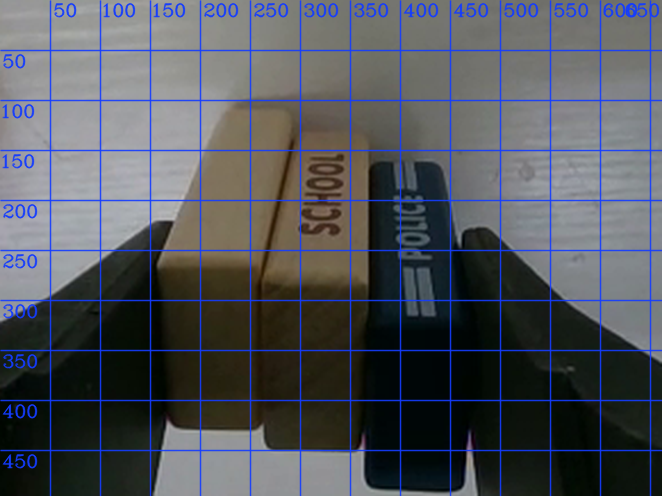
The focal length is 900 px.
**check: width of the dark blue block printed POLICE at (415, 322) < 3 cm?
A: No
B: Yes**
B

